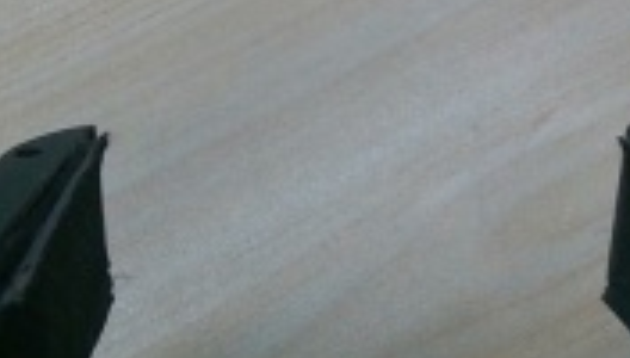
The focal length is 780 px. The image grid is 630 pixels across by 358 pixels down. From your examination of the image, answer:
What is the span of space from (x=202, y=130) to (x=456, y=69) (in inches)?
1.98

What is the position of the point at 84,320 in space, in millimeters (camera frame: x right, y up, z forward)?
(-26, -16, 88)

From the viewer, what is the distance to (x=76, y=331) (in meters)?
0.085

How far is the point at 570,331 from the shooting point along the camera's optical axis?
130mm

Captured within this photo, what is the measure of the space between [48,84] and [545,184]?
0.096 metres

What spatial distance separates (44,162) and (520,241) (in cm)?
8.4

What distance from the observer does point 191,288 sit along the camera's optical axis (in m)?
0.133

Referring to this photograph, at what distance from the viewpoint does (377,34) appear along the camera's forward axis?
0.504 feet

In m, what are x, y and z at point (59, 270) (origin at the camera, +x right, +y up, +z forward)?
(-0.026, -0.009, 0.080)

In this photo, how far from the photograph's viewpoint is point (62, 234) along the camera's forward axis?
0.262 ft

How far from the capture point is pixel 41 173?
0.267ft

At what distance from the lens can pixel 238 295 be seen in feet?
0.433

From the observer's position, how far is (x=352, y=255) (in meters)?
0.135

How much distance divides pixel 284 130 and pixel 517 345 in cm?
5.5

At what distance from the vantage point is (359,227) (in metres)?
0.137

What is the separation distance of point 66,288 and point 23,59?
0.277ft

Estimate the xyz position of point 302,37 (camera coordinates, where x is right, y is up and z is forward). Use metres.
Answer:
(-0.003, 0.028, 0.153)

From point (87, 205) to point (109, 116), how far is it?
0.203ft
